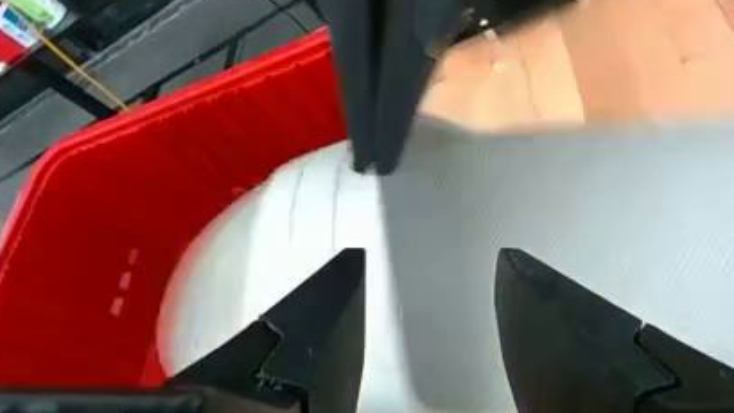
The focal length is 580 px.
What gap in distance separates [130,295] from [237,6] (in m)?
2.875

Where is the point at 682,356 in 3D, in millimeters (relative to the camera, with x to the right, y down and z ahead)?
(35, 17, 65)

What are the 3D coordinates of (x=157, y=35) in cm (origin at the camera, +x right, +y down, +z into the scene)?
(-136.1, -111.4, 373.7)

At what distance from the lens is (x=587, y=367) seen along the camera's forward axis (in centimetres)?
6.9

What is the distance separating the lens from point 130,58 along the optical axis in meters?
3.792

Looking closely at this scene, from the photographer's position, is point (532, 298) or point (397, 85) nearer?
point (532, 298)

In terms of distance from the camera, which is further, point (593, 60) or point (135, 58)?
point (135, 58)

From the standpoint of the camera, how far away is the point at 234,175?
0.661 meters

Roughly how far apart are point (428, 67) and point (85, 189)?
0.616 m

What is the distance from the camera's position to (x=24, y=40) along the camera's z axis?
218.9 centimetres

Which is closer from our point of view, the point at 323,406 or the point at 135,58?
the point at 323,406

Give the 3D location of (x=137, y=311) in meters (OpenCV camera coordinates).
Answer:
(-0.272, 0.124, 0.702)

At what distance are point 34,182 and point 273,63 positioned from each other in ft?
1.041

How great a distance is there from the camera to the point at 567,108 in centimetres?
57.0

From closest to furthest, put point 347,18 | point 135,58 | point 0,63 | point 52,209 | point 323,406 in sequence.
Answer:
point 323,406 < point 347,18 < point 52,209 < point 0,63 < point 135,58

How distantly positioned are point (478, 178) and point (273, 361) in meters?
0.114

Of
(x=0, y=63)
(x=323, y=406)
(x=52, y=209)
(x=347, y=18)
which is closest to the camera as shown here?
(x=323, y=406)

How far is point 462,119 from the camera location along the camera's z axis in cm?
65.0

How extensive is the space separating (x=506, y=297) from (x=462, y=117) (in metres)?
0.571

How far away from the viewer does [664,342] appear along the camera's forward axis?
0.223 ft

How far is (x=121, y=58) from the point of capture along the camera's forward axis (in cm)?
389.6

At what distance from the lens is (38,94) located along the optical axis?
448.0 centimetres

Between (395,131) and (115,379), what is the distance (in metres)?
0.610
